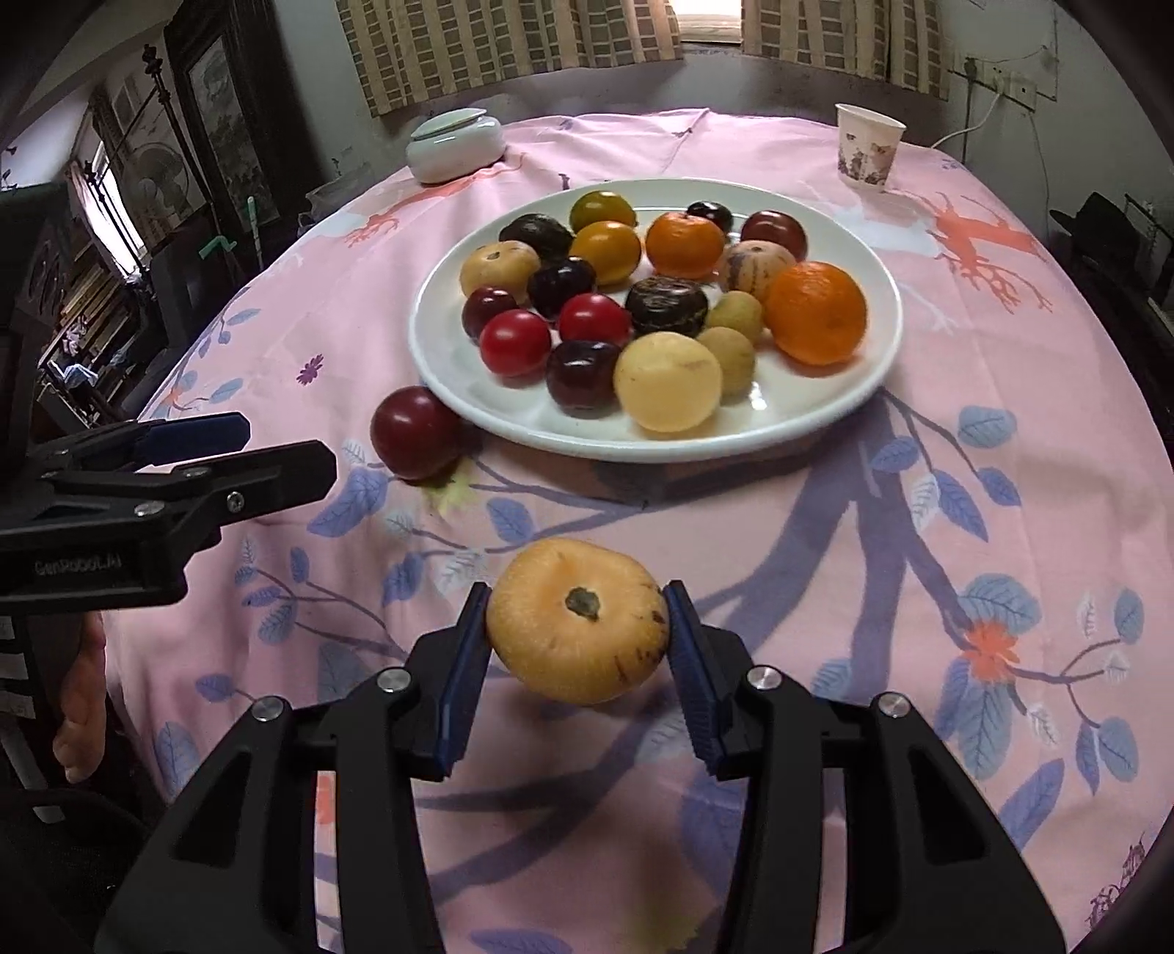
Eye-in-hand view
Turn this photo 90° to the right: does the paper cup end up above or below the yellow-orange round fruit at (577, 617)?
Answer:
Below
Suppose a pointer is wrongly resting on the yellow-orange round fruit at (577, 617) instead of the paper cup. To fix it, should it slide right or left in the picture?
Answer:
Right
Cutting a taut straight cable from the camera to each object, which object, the paper cup or the yellow-orange round fruit at (577, 617), gets the longer cable?
Answer:
The paper cup
